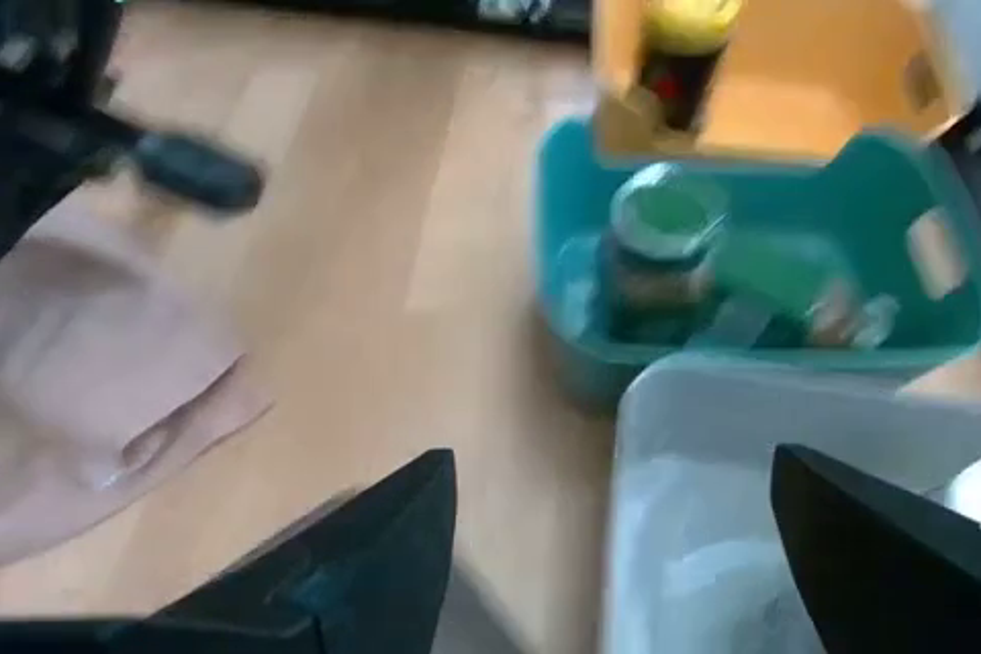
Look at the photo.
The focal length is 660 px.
Operator: Report fingertip-to-teal bin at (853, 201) range.
Robot: roughly 338 millimetres
